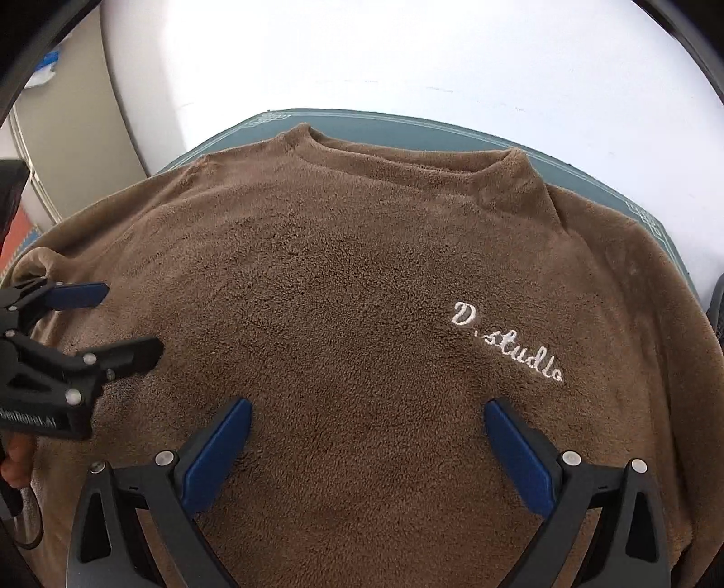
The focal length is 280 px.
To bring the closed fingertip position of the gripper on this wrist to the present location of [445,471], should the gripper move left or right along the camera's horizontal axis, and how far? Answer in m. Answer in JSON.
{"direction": "right", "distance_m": 0.029}

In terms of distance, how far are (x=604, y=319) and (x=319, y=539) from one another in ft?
0.61

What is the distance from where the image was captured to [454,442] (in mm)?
98

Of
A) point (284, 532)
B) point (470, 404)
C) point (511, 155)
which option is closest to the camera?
point (284, 532)

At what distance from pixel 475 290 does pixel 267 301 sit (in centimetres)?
10.6

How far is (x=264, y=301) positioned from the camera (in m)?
0.13

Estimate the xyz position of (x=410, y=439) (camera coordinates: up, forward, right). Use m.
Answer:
(-0.050, 0.099, 0.017)

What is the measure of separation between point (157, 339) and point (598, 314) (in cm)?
24.9

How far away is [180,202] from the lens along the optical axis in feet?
0.60

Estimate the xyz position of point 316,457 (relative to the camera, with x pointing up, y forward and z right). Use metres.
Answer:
(-0.056, 0.095, -0.019)

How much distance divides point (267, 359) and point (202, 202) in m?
0.15

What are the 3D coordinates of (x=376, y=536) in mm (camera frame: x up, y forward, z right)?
(-83, 77, 4)

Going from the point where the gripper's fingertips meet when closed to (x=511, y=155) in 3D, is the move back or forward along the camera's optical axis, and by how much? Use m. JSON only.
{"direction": "forward", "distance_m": 0.043}

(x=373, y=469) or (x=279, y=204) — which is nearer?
(x=373, y=469)

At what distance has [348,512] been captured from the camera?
0.273ft

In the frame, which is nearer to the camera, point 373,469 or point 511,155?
point 373,469

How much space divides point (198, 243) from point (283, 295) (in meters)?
0.08

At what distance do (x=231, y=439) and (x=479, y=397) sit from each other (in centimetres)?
10.0

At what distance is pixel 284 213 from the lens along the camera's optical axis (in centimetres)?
16.7

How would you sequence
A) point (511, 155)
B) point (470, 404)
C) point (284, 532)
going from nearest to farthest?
1. point (284, 532)
2. point (470, 404)
3. point (511, 155)

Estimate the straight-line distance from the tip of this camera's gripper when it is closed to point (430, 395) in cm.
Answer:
3.2

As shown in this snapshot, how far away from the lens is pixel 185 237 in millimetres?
158

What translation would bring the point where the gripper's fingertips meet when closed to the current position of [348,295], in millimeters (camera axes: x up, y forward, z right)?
(43, 5, -10)

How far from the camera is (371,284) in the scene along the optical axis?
0.14 meters

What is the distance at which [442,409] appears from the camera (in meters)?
0.11

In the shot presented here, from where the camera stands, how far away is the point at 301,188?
0.18m

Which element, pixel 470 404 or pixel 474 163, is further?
pixel 474 163
